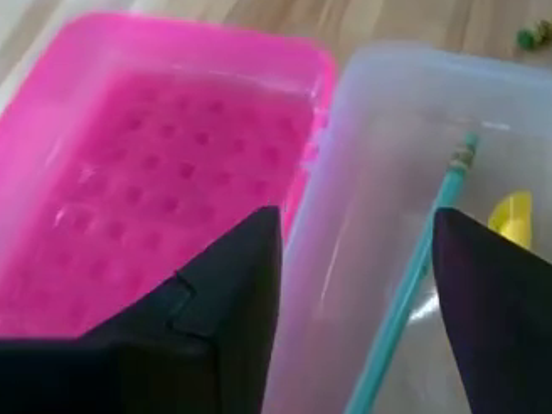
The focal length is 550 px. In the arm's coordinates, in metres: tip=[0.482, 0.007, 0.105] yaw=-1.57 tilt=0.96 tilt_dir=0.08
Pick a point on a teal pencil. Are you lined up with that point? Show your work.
Teal pencil: at (404, 298)
Where the gripper would land if lowered straight down: (377, 360)
Error right in the picture ≈ 0.011 m
Error up in the picture ≈ 0.022 m
Picture right, in the arm's axes = (cos(yaw), sin(yaw)) = (cos(-1.57), sin(-1.57)) = (0.001, -1.000)
Picture up, in the arm's axes = (-sin(yaw), cos(yaw)) = (1.000, 0.001)
Move = error right * picture right + error up * picture up = 0.011 * (0.001, -1.000) + 0.022 * (1.000, 0.001) = (0.022, -0.011) m
New position = tip + move = (0.482, 0.007) + (0.022, -0.011) = (0.504, -0.004) m
Length of the move = sqrt(0.022^2 + (-0.011)^2) = 0.025 m
Lined up (within 0.02 m)? 0.025 >= 0.02, so no
